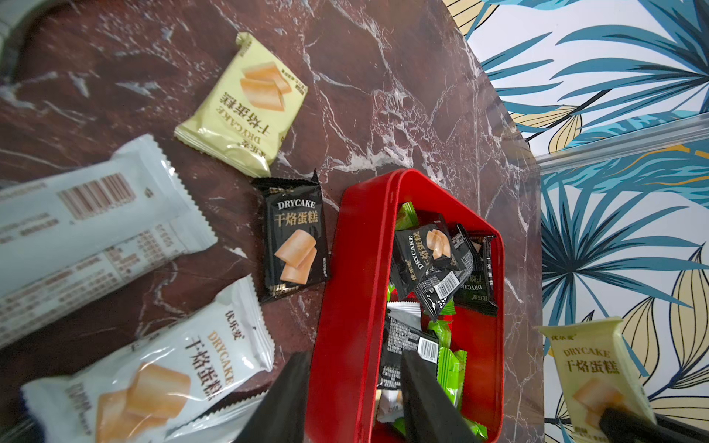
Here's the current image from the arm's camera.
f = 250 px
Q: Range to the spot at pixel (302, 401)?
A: Roughly 8.5 cm.
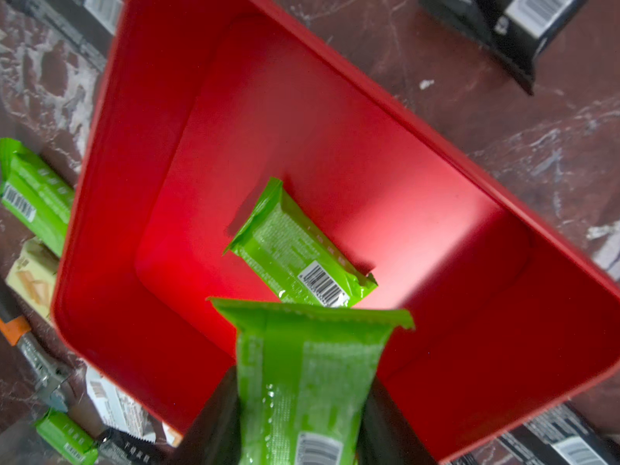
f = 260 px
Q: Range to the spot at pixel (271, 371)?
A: Roughly 7.0 cm.
